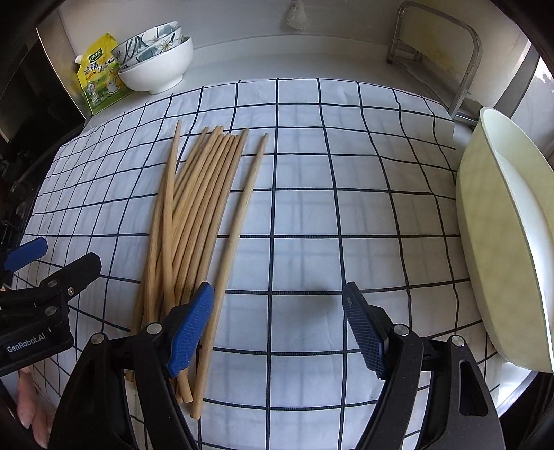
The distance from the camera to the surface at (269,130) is 0.190 meters.
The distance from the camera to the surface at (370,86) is 0.186 meters.
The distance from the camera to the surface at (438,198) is 0.150 meters.
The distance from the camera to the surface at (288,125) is 0.192 meters.
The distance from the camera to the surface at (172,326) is 0.074 meters.
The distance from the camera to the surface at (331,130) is 0.187 meters.
